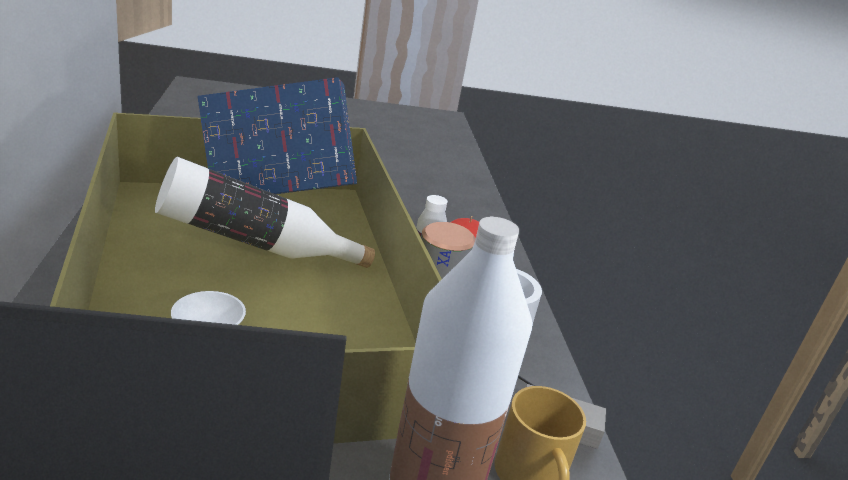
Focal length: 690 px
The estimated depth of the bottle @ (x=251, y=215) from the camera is 88.5 cm.
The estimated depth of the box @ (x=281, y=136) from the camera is 98.4 cm.
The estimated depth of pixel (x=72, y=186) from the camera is 137.7 cm.
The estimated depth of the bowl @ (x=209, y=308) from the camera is 85.6 cm.
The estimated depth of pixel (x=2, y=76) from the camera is 103.1 cm.
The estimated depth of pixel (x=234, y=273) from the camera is 94.5 cm.
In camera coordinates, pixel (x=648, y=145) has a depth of 482.1 cm.
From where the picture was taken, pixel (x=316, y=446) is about 53.5 cm away.
